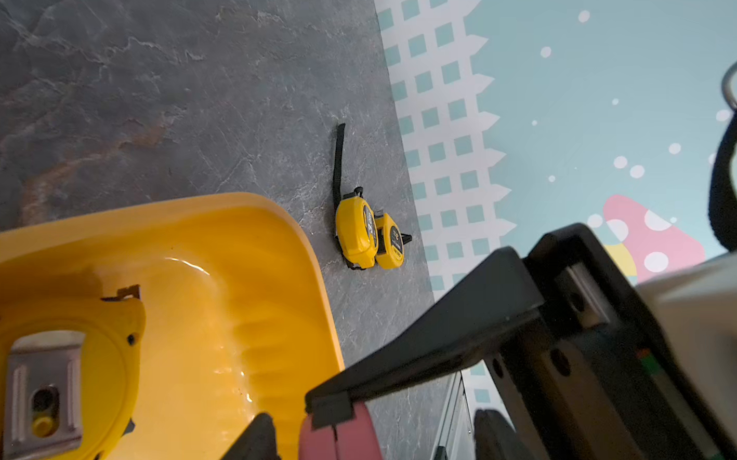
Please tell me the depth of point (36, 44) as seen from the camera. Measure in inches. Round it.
roughly 6 in
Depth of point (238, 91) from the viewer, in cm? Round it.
roughly 25 cm
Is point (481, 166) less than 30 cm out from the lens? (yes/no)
no
